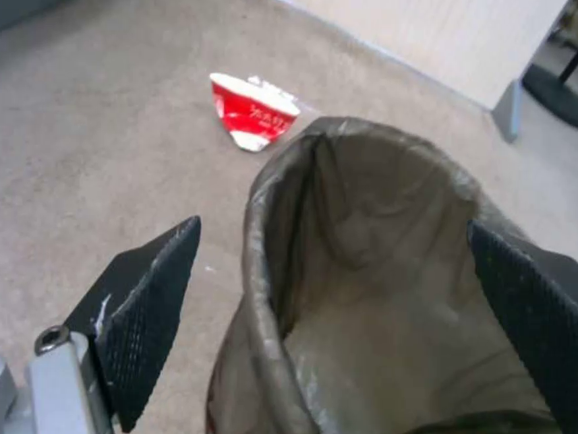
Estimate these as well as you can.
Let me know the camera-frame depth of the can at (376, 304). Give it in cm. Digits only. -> 34.4
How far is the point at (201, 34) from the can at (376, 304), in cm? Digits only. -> 66.6
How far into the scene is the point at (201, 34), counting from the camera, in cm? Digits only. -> 78.6
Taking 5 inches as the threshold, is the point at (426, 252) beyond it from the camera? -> Yes
